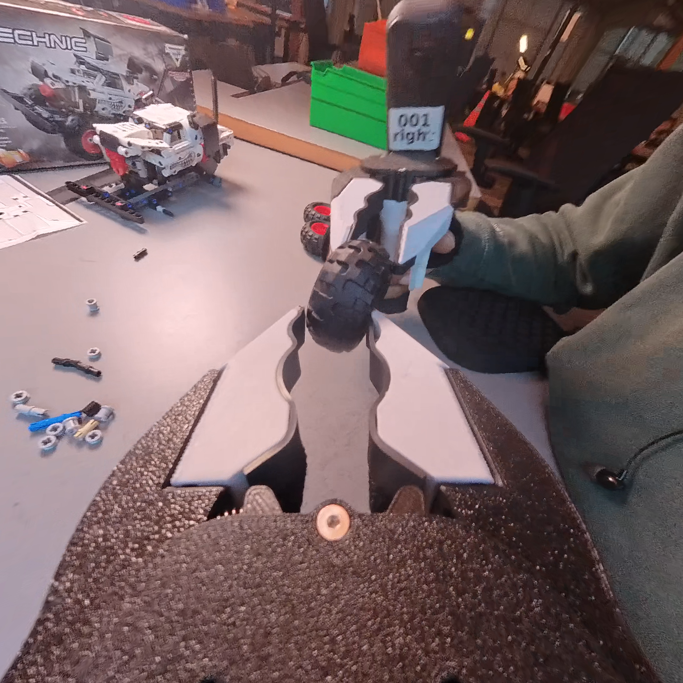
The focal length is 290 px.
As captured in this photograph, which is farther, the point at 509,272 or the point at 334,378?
the point at 509,272

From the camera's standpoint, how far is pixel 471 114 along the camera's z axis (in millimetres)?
4196

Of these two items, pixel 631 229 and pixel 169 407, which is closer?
pixel 169 407

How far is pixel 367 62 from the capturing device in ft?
7.77

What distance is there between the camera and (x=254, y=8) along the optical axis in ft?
10.42

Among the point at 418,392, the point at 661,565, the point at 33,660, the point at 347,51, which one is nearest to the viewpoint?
the point at 33,660

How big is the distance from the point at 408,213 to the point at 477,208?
1.13m

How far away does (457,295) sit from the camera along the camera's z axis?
0.34 meters

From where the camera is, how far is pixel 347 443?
0.21 meters

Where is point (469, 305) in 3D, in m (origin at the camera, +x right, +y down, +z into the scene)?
(0.149, -0.042, 0.334)

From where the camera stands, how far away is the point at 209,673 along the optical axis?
0.04 meters

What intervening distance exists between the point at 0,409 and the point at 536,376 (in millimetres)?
439

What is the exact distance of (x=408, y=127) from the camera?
222mm

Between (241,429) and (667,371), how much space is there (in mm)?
279

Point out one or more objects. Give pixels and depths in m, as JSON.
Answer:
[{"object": "black knobbly tyre", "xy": [345, 295], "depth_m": 0.117}, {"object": "sticker sheet", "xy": [26, 210], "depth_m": 0.294}, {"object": "black pin", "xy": [75, 366], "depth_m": 0.200}, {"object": "white Lego truck model", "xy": [162, 148], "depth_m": 0.315}, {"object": "green bin", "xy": [347, 111], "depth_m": 0.615}, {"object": "grey table", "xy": [207, 295], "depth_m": 0.278}]

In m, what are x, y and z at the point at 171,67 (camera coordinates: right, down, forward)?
(-0.232, -0.375, 0.392)

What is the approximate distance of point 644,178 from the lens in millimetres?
274

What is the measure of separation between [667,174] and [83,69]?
0.62 m
